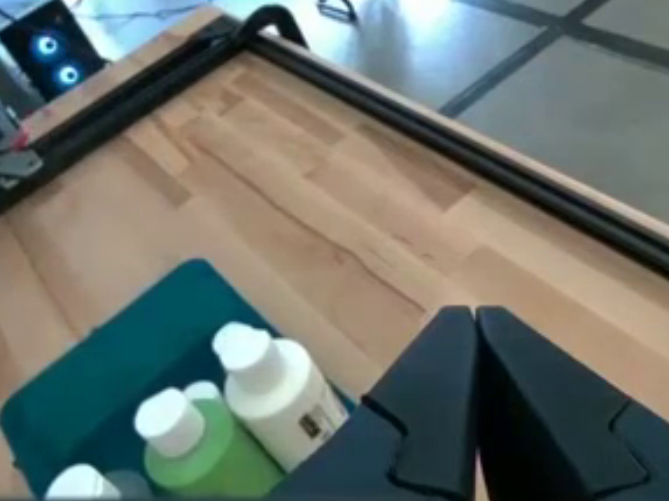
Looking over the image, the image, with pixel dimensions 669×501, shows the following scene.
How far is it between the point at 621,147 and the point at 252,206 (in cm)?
133.2

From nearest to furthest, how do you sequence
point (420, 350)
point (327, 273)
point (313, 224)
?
point (420, 350), point (327, 273), point (313, 224)

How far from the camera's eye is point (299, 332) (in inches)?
24.18

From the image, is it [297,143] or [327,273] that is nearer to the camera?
[327,273]

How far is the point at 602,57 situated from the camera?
206.7 cm

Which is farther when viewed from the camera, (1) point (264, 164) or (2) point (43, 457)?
(1) point (264, 164)

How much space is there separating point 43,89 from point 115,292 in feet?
6.792

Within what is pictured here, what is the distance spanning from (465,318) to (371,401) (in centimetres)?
2.9

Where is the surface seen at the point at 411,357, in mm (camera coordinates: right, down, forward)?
(9, 12, 87)

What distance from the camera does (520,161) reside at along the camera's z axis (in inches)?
25.08

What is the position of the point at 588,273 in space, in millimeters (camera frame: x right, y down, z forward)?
(188, 17, 545)

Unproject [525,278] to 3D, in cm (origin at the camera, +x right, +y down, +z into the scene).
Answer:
(14.5, 2.1, 56.6)

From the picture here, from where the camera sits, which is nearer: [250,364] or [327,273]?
[250,364]

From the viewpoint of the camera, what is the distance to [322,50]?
2.648 metres

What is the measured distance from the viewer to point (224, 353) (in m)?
0.393

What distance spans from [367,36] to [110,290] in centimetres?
204.9

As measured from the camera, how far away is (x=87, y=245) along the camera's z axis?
2.637ft

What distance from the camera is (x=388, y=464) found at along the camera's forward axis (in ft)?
0.209

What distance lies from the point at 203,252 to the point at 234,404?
1.113 ft

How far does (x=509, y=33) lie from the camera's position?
230.6 cm

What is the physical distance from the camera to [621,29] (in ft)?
6.959

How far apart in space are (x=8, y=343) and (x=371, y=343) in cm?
36.5

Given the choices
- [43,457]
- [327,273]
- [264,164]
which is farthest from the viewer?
[264,164]
